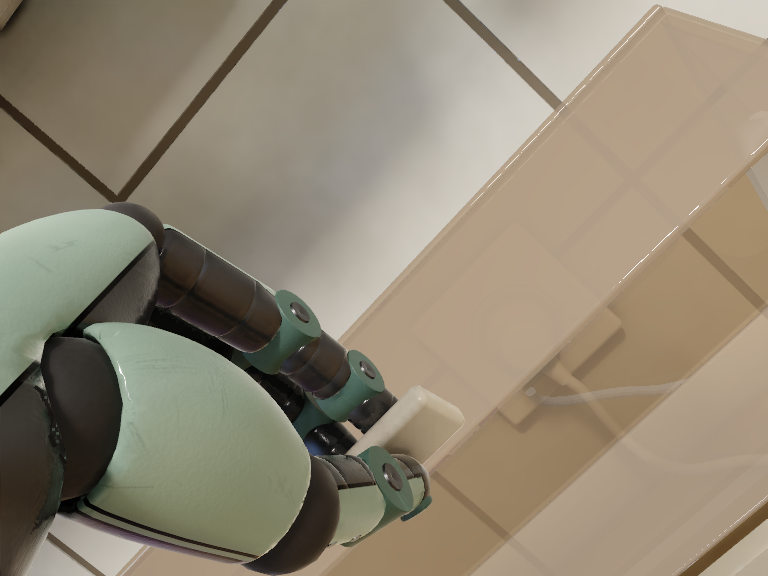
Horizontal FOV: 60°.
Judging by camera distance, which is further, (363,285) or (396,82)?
(363,285)

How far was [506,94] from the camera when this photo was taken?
34.7 centimetres

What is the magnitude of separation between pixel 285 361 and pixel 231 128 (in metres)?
0.247

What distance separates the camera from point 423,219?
363mm

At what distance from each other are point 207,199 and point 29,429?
315 millimetres

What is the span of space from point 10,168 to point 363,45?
20.7 cm

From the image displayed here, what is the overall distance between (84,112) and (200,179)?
71mm

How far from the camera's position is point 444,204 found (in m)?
0.361

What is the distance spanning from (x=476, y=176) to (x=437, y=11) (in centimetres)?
8.7

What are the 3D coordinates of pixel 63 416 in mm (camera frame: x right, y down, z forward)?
(-34, 14, 70)

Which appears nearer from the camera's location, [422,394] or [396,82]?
[422,394]

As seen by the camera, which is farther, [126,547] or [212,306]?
[126,547]

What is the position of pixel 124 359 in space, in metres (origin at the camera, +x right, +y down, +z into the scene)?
(-0.030, 0.008, 0.076)

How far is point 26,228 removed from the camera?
0.093m

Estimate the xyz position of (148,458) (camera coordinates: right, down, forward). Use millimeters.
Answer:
(-27, 19, 74)

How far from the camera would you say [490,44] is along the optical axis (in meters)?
0.342

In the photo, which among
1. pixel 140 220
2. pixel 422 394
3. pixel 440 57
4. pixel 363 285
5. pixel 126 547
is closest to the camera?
pixel 140 220

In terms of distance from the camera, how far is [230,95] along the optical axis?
353 mm

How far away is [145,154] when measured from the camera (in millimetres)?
362

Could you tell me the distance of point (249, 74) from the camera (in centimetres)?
35.0

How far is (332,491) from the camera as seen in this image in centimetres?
10.2

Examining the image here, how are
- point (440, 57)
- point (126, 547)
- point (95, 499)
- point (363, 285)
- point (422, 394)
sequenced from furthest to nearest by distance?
point (126, 547)
point (363, 285)
point (440, 57)
point (422, 394)
point (95, 499)
